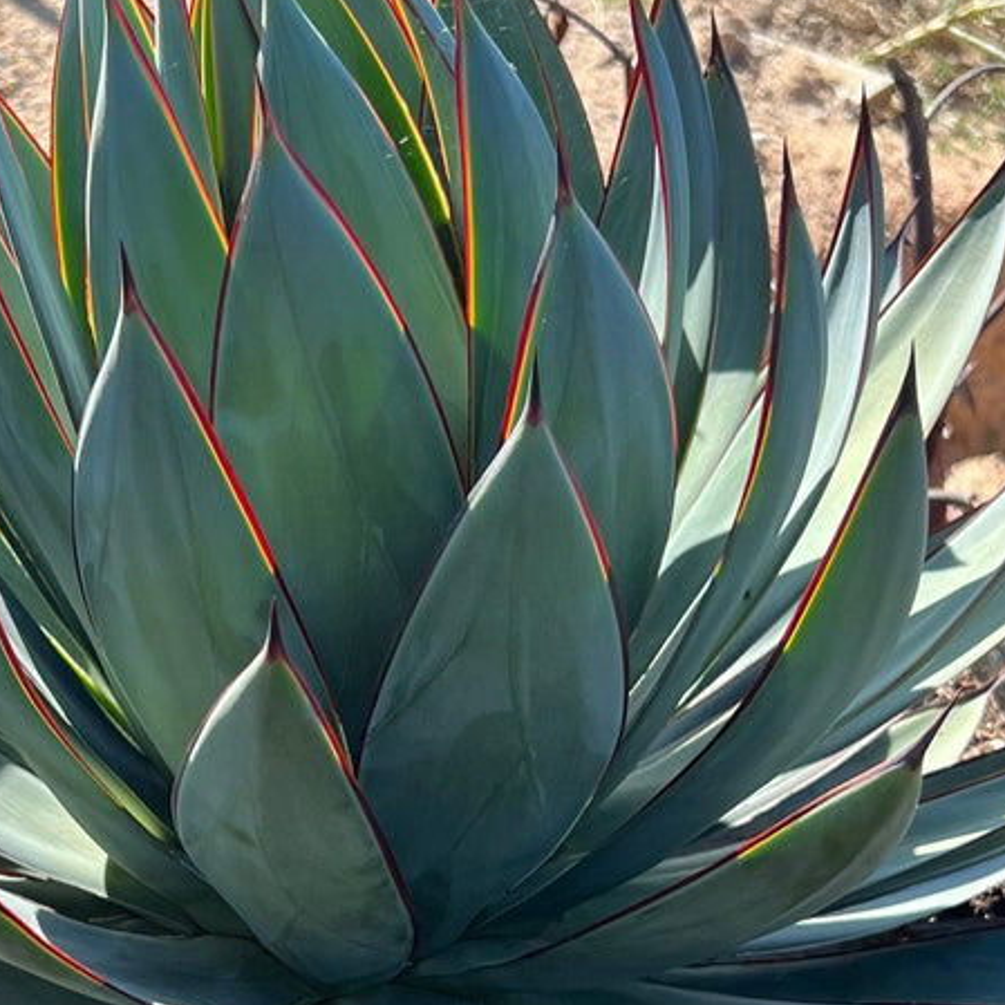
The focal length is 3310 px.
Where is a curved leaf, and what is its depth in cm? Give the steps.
Location: (330, 421)
Edge pixels: (267, 113), (370, 708)
Apparent size = sqrt((370 - 267)**2 + (708 - 113)**2) = 604 px
Real size ~ 14.5 cm
Depth = focal length * real size / apparent size = 3310 * 14.5 / 604 = 79.5 cm
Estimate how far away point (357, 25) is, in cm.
88.0
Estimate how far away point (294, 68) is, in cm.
80.5
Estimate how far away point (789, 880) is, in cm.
78.9
